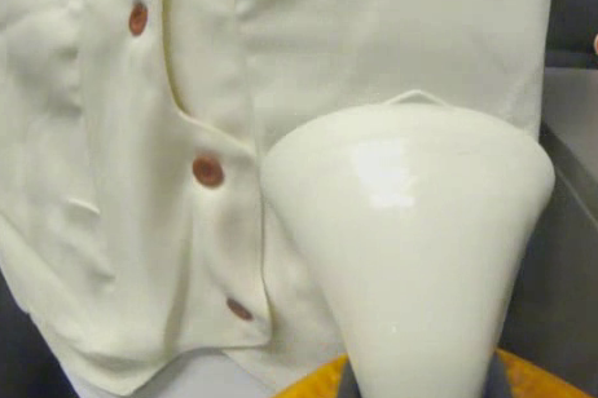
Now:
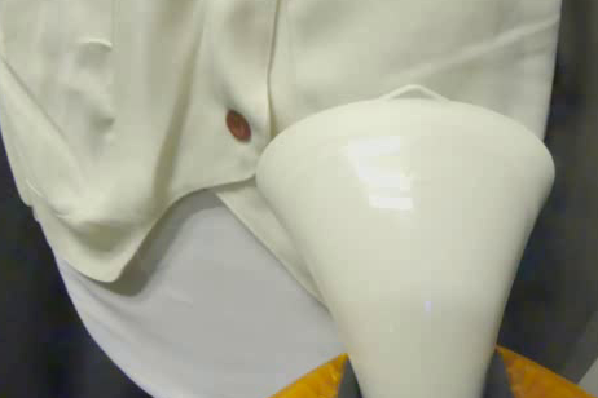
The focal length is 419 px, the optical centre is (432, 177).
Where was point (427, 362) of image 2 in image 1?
moved
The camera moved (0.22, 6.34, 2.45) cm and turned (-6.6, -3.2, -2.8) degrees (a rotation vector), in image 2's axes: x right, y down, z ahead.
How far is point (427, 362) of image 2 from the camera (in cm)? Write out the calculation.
In image 1: it moved, so can't triangulate
Depth ≈ 10.9 cm
